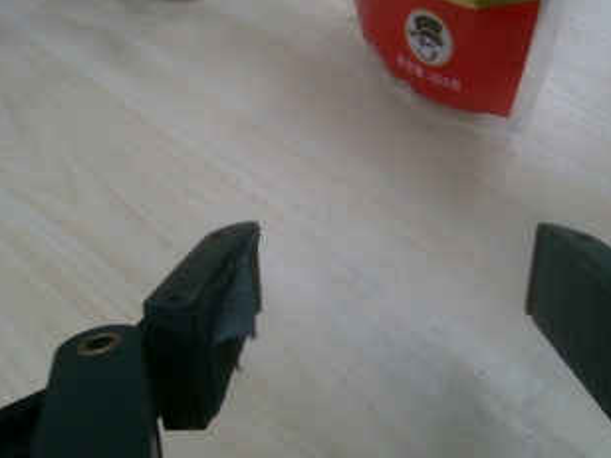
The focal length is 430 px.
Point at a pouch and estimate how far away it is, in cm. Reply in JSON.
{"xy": [461, 42], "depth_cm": 16.2}
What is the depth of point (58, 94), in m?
0.21
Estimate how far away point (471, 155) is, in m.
0.18
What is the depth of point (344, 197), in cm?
17.6
